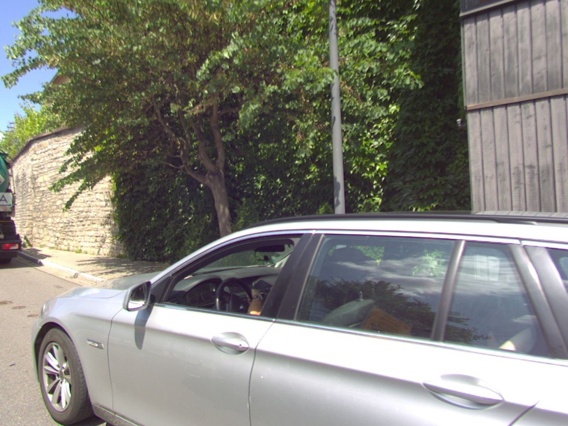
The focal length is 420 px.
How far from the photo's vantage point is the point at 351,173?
7950 mm

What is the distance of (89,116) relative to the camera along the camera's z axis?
7.66 m

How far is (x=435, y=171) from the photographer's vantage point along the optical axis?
266 inches

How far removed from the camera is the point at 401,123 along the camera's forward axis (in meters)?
7.29

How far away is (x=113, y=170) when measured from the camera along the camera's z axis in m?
8.97

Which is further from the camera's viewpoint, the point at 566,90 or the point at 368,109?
the point at 368,109

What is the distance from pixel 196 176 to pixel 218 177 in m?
0.56

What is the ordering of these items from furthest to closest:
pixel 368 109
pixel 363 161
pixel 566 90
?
pixel 363 161, pixel 368 109, pixel 566 90

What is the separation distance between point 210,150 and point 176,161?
1.79 meters

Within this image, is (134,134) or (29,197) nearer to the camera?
(134,134)

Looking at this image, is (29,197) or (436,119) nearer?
(436,119)

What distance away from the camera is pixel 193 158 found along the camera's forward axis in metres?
9.08

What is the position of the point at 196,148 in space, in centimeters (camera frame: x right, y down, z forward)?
(-199, -141, 921)

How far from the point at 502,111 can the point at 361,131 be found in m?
3.16

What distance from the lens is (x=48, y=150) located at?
13.7 metres

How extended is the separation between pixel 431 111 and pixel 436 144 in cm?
55

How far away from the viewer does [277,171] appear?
28.5 feet

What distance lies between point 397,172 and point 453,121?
116cm

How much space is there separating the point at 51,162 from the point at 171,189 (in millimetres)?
6634

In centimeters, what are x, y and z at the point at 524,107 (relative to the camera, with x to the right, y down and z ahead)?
(248, -107, 461)

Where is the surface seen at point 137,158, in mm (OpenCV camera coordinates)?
(-3414, -1230, 9353)

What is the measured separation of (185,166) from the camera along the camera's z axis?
29.6 feet

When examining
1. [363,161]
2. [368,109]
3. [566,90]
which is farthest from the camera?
[363,161]
